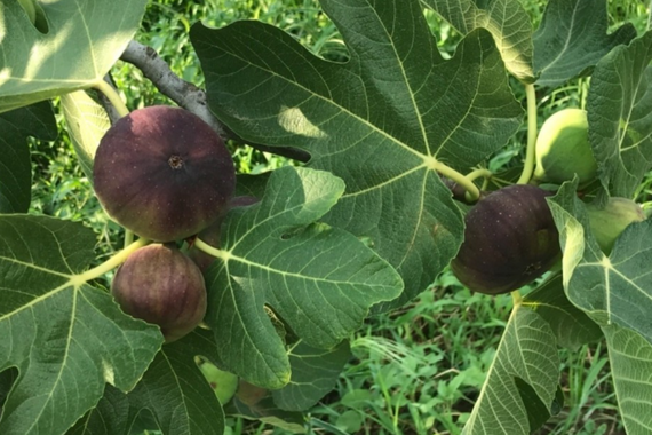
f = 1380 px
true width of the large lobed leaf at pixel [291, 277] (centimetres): 8
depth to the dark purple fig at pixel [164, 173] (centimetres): 52
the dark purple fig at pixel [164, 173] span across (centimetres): 5
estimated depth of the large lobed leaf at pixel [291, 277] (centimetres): 53
